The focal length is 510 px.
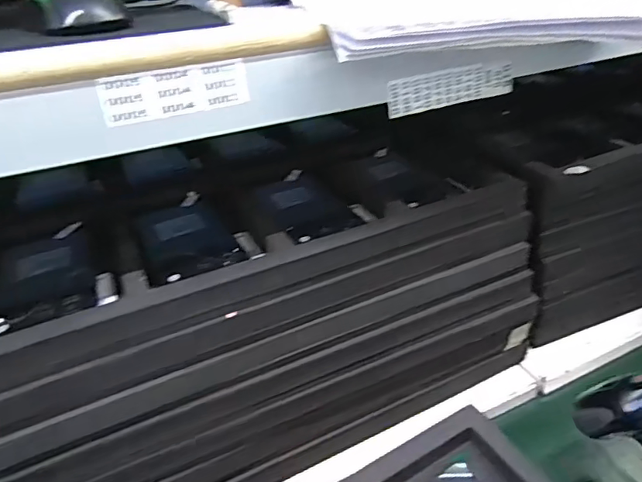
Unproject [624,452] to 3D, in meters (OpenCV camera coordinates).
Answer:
(0.312, 0.216, 0.524)

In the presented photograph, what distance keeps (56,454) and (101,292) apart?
0.382 ft

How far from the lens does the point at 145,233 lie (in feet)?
1.59

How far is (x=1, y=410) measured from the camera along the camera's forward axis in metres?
0.35

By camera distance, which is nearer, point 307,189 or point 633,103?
point 307,189

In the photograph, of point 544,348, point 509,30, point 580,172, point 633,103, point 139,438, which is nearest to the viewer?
point 509,30

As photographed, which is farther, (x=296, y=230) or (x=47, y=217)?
(x=47, y=217)

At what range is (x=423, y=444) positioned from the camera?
1.561 ft

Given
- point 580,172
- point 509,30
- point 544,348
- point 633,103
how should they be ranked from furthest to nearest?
point 633,103 > point 544,348 > point 580,172 > point 509,30

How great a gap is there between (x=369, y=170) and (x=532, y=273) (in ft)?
0.69

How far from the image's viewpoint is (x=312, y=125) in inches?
29.49

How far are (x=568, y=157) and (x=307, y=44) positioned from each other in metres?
0.35

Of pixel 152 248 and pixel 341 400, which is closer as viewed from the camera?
pixel 152 248

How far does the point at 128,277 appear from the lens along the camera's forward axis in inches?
16.03

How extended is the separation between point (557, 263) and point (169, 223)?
417mm

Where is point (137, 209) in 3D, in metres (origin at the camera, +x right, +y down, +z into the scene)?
(-0.188, -0.033, 0.537)

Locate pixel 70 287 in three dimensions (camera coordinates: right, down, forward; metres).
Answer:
(-0.197, 0.035, 0.419)

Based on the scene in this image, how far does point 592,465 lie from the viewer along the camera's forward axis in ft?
1.77

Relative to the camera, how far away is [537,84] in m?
0.78

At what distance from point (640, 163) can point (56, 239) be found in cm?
57.4

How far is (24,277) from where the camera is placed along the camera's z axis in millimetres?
434

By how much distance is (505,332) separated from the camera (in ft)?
1.85

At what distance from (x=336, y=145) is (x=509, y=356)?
333mm
